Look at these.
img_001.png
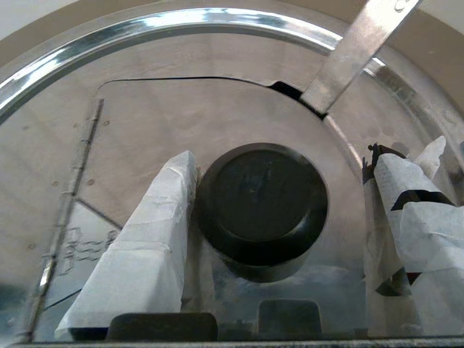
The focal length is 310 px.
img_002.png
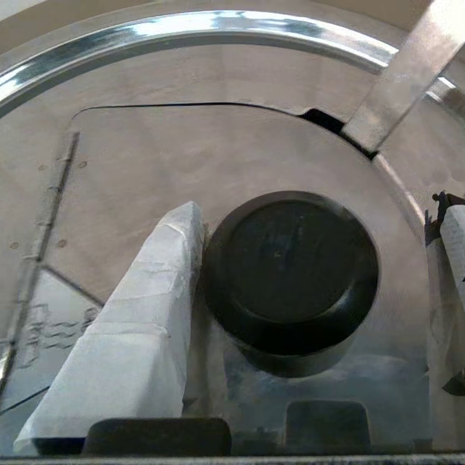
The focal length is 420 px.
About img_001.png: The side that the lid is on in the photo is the left.
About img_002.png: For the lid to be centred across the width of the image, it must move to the right.
